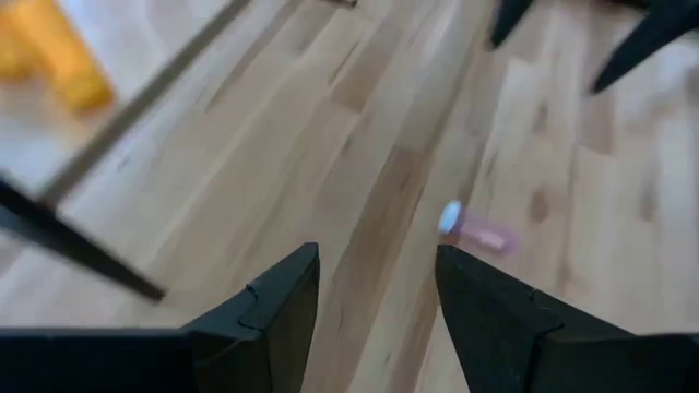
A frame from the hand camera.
The approach-axis offset between the TCP and the pink bottle located at [462, 225] is 196 mm.
Aligning the TCP with the pink bottle located at [462, 225] requires a shift to the right.
